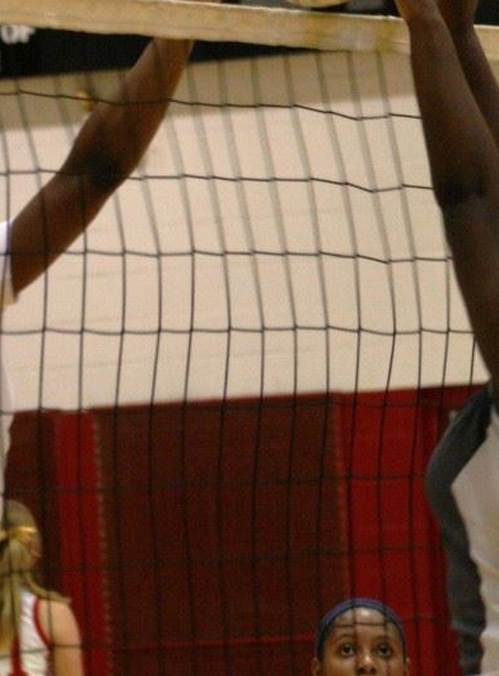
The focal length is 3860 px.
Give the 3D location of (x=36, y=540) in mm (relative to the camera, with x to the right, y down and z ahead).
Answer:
(-732, 695, 13279)

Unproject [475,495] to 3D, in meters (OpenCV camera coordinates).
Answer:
(0.36, 0.25, 6.18)

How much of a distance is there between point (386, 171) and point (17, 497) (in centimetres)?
226

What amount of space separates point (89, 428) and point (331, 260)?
1383 mm

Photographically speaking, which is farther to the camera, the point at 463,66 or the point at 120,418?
the point at 120,418

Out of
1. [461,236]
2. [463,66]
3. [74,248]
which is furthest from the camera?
[74,248]

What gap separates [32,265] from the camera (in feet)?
22.8

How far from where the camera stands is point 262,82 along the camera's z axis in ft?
59.7

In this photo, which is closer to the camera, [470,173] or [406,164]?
[470,173]

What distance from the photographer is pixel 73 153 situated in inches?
280

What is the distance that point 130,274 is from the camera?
706 inches

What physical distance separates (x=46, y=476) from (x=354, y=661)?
796 cm

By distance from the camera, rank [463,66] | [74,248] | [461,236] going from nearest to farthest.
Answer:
1. [461,236]
2. [463,66]
3. [74,248]

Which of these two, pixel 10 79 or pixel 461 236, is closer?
pixel 461 236

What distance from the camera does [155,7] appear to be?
25.6 feet

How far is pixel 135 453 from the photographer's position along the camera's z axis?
17.8 m

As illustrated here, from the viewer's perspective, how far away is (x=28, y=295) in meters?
18.2

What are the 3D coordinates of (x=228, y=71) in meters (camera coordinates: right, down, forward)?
(-0.10, -1.24, 18.06)

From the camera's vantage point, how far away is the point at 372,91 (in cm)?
1794

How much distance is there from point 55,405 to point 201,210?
1.15 metres

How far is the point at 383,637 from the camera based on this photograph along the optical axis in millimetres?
9599

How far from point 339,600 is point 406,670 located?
7.47 meters

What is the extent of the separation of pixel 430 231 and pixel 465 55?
1066cm
